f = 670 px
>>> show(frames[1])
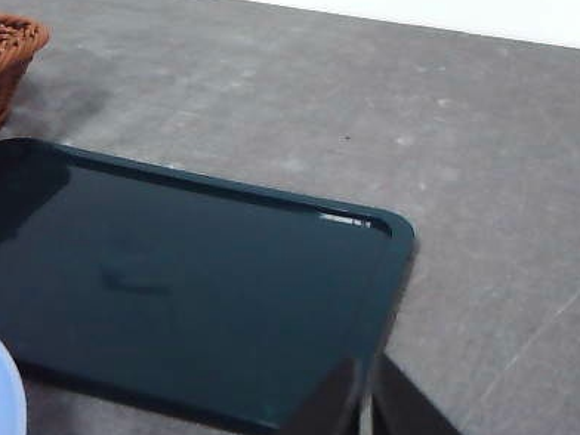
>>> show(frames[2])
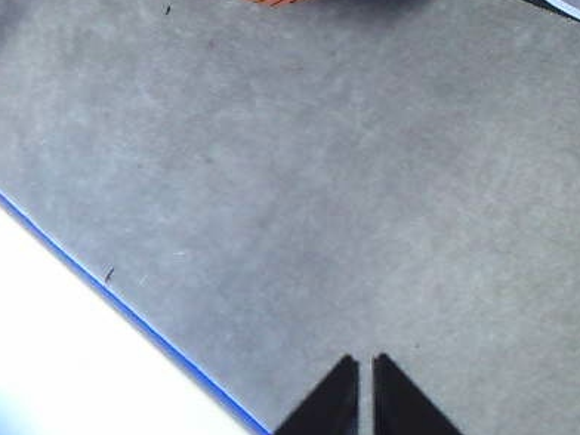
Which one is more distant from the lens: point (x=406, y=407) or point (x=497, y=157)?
point (x=497, y=157)
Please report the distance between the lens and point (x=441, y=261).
about 28.6 cm
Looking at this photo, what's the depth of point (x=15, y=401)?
about 39.3 cm
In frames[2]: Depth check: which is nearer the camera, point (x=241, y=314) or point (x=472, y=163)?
point (x=472, y=163)
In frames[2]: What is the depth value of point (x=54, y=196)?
about 41.8 cm
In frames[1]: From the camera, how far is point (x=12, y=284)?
about 33.2 cm
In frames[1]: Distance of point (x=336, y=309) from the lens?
about 31.7 cm
